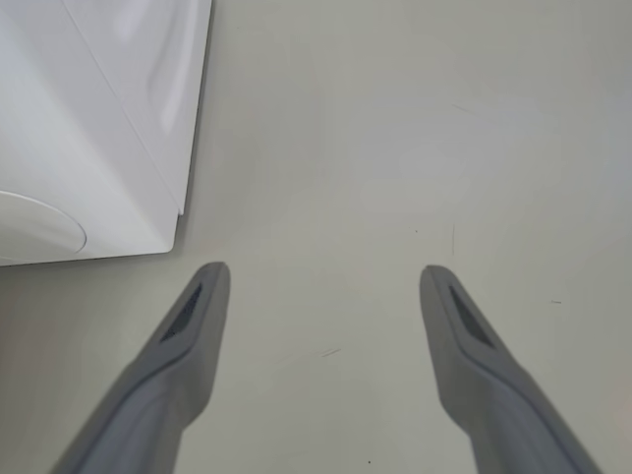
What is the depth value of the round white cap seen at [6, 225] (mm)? 351 millimeters
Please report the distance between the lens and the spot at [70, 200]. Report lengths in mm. 322 millimeters
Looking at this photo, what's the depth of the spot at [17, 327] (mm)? 398 millimeters
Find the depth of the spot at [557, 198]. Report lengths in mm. 405 millimeters
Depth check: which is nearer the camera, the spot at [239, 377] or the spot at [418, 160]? the spot at [239, 377]
